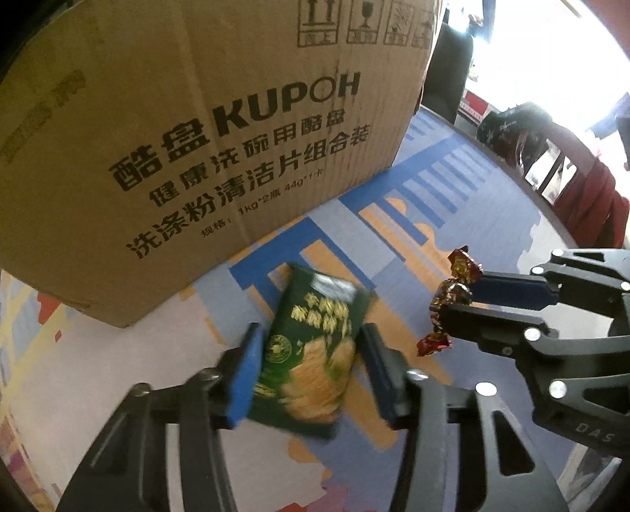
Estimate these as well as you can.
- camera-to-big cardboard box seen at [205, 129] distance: 6.4 centimetres
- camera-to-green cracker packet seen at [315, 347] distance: 11.1 centimetres
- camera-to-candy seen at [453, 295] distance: 10.5 centimetres
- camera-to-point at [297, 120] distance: 8.5 centimetres
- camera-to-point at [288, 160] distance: 10.3 centimetres
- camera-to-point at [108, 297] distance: 8.8 centimetres
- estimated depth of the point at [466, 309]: 9.1 centimetres
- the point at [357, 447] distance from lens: 10.0 centimetres
